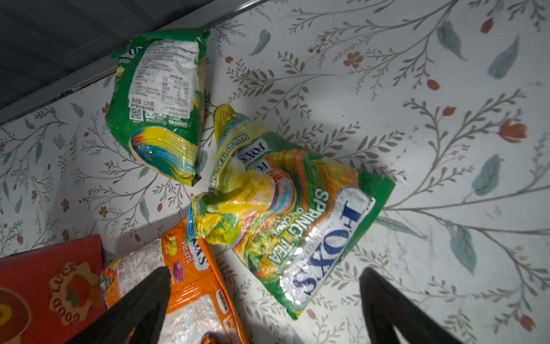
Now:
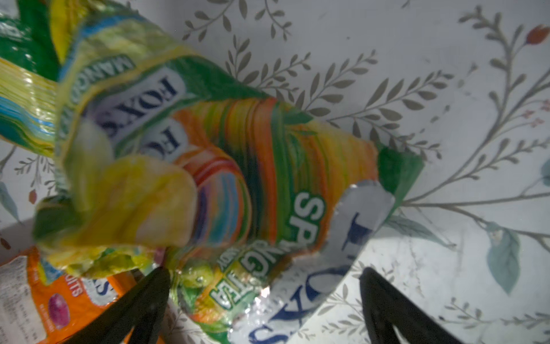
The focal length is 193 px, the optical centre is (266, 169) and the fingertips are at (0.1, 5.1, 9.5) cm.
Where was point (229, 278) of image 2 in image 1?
[281, 241]
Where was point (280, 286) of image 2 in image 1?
[309, 242]
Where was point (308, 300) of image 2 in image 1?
[325, 252]
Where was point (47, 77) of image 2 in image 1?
[192, 142]
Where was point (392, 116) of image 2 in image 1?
[373, 156]
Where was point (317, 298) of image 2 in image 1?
[331, 252]
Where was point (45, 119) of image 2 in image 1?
[186, 162]
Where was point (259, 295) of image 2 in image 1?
[298, 249]
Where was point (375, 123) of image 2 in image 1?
[363, 160]
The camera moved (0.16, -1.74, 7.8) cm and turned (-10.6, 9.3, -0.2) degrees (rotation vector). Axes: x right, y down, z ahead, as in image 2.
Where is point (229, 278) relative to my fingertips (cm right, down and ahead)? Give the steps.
In image 1: (281, 241)
Lens distortion: small
With the camera's turn undone = (281, 241) rotated by (10.6, -9.3, 0.2) degrees = (249, 203)
Shift in y = 203 - 278 = -75 px
Pixels from centre = 203 - 169 = 34 px
Depth = (focal length · move down - pixels from centre · move ahead) / shift = (193 · (-1.74) - 34 · 7.8) / (-75) = (-335.82 - 265.2) / (-75) = -601.02 / (-75) = 8.0 cm
Right of the camera ≈ -1.5 cm
Down from the camera ≈ 4.2 cm
From the fingertips = (right, down, depth) - fingertips = (-1.5, 4.2, 8.0) - (0.1, 5.1, 9.5) = (-1.6, -0.9, -1.5) cm
Between the fingers? maybe
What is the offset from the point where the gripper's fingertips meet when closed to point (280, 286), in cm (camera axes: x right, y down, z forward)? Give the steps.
In image 1: (309, 242)
Lens distortion: small
With the camera's turn undone = (309, 242) rotated by (10.6, -9.3, 0.2) degrees = (275, 202)
Shift in y = 202 - 286 = -84 px
Pixels from centre = 202 - 169 = 33 px
Depth = (focal length · move down - pixels from centre · move ahead) / shift = (193 · (-1.74) - 33 · 7.8) / (-84) = (-335.82 - 257.4) / (-84) = -593.22 / (-84) = 7.1 cm
Right of the camera ≈ 0.5 cm
Down from the camera ≈ 4.0 cm
From the fingertips = (right, down, depth) - fingertips = (0.5, 4.0, 7.1) - (0.1, 5.1, 9.5) = (0.4, -1.1, -2.4) cm
Between the fingers? no
